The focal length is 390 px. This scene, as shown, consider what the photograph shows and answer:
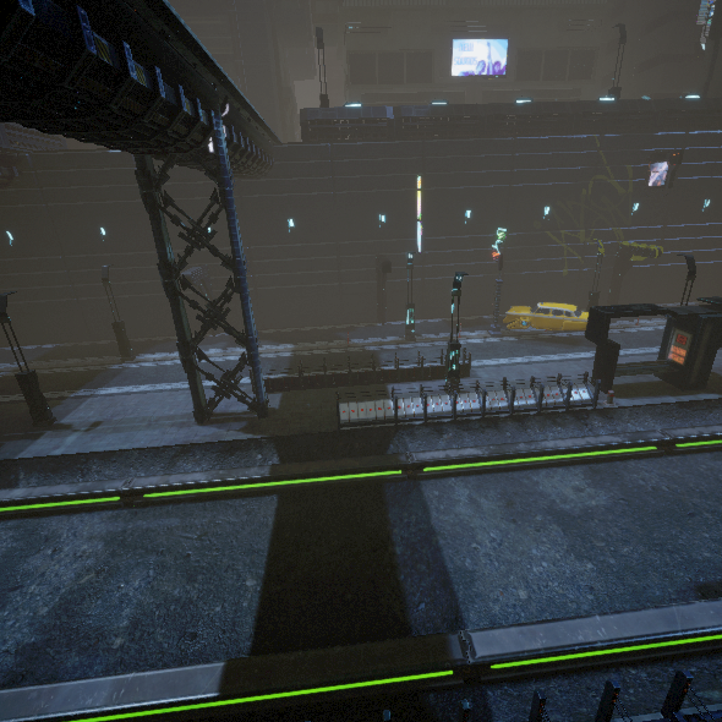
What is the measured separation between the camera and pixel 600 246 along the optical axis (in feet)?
78.2

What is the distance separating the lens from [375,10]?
3429 centimetres

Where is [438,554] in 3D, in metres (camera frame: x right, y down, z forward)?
(2.27, 5.60, 11.26)

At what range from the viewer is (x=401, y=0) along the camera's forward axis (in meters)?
34.3

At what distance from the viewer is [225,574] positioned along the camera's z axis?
36.5 ft

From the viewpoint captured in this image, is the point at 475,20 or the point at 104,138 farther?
the point at 475,20

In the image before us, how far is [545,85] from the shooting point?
122 feet

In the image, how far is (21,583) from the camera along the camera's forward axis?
11311 mm

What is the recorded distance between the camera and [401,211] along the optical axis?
2669 centimetres

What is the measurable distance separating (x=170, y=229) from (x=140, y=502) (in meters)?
19.0

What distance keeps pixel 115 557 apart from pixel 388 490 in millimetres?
8632

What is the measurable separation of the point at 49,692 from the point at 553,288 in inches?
1273

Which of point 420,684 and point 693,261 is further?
point 693,261

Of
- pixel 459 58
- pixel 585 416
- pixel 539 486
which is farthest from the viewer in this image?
pixel 459 58

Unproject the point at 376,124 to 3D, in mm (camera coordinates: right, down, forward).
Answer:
(1032, -15148, 25000)

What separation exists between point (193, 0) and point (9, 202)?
23.2m

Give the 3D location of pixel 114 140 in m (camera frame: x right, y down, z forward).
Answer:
(-5.99, -5.38, 9.72)

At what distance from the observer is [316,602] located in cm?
1017

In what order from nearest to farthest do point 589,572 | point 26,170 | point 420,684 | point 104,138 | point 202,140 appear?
point 420,684 < point 104,138 < point 589,572 < point 202,140 < point 26,170

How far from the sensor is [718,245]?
28807 mm

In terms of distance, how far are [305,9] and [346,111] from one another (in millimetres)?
25045

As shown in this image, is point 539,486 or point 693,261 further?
point 693,261

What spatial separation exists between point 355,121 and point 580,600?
1054 inches
